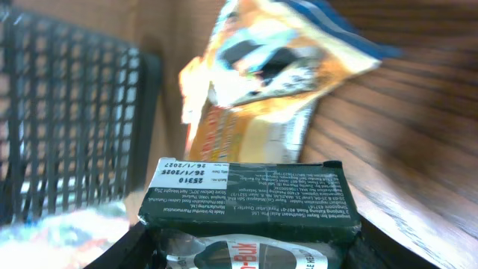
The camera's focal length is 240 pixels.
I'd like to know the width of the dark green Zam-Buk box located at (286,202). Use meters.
Maybe 0.023 m.
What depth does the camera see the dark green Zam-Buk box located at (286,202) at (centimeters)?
It's 7.1 cm away.
